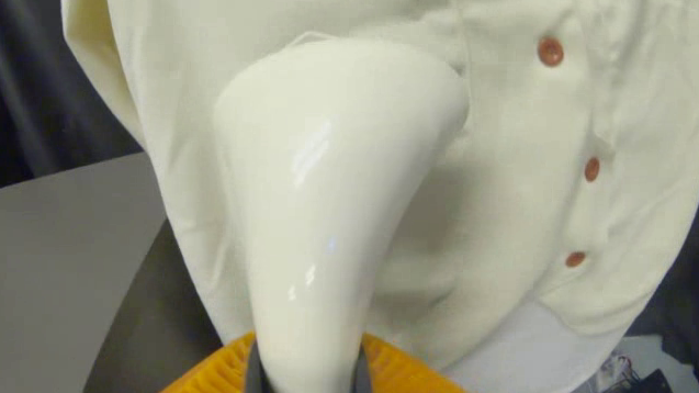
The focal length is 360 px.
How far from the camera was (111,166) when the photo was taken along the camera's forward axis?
1.054 feet

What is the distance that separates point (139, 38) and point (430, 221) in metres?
0.183

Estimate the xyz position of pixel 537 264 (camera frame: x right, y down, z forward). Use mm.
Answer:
(122, 50, 207)

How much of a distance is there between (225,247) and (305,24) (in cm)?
14.0

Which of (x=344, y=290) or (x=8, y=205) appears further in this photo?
(x=8, y=205)

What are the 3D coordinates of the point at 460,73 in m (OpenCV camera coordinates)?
(0.052, -0.064, 0.151)

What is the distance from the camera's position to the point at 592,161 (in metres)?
0.178

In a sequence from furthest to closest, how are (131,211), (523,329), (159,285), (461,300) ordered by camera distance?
(523,329)
(131,211)
(461,300)
(159,285)

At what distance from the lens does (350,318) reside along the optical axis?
110 millimetres

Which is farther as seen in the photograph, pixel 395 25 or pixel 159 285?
pixel 159 285

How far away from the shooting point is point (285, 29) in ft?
0.455

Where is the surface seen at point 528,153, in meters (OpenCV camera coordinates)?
(0.093, -0.025, 0.169)

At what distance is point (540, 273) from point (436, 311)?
0.079 metres

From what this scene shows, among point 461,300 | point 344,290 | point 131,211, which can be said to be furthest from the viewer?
point 131,211

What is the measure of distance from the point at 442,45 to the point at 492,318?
7.57 inches

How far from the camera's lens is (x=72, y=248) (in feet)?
0.645

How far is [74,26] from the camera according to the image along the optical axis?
0.402 feet

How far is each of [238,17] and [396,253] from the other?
0.525 feet

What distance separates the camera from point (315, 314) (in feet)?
0.345

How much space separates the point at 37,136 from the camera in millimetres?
456

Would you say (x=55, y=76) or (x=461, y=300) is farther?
(x=55, y=76)

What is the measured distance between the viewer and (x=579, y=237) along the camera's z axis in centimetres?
20.8

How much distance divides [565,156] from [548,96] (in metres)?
0.040
